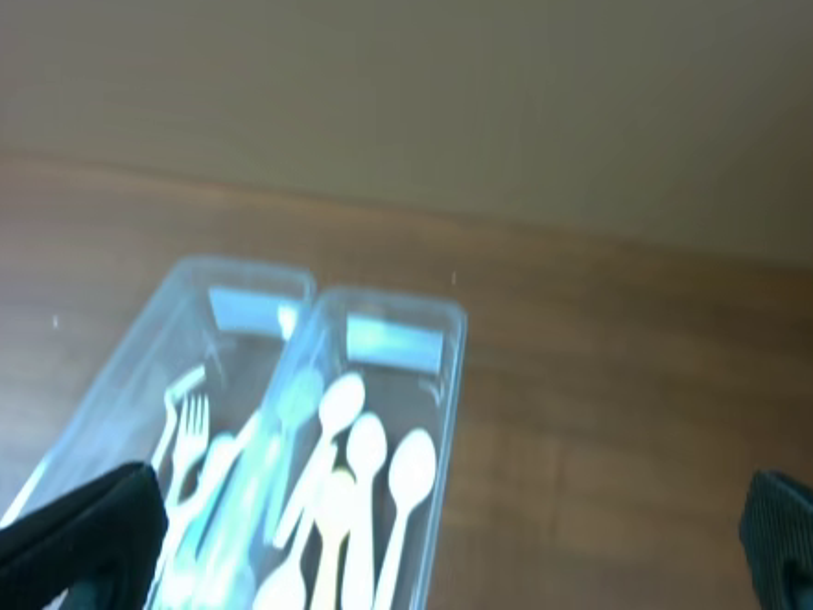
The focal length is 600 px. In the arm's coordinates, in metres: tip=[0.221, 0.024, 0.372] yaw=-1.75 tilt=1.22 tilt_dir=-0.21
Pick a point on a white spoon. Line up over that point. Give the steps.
White spoon: at (413, 461)
Spot straight below the gripper: below the picture
Gap right in the picture ≈ -0.003 m
Gap up in the picture ≈ 0.207 m
Picture right, in the arm's axes = (cos(yaw), sin(yaw)) = (cos(-1.75), sin(-1.75)) = (-0.178, -0.984)
Picture up, in the arm's axes = (-sin(yaw), cos(yaw)) = (0.984, -0.178)
Move = gap right · picture right + gap up · picture up = -0.003 · (-0.178, -0.984) + 0.207 · (0.984, -0.178) = (0.204, -0.034) m
New position = tip + move = (0.221, 0.024) + (0.204, -0.034) = (0.425, -0.010) m
Length of the move = √(0.204² + (-0.034)²) = 0.207 m
Lined up already (within 0.02 m)? 0.207 ≥ 0.02, so no
